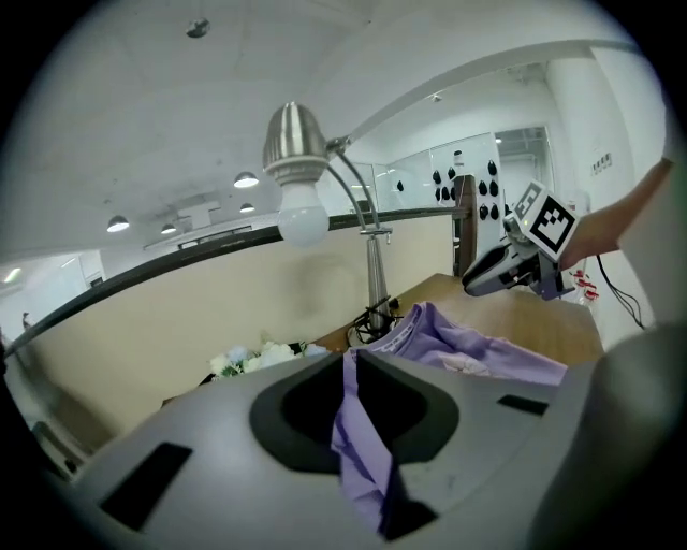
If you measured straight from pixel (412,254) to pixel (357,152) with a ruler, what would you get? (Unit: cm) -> 362.9 centimetres
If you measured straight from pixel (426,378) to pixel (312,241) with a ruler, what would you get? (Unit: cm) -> 13.6 centimetres
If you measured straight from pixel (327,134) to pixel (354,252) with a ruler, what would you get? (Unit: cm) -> 263.1 centimetres
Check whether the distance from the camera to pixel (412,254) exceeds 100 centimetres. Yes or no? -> no
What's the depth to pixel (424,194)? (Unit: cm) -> 306.9 centimetres
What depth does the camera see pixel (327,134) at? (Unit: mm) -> 2016 millimetres
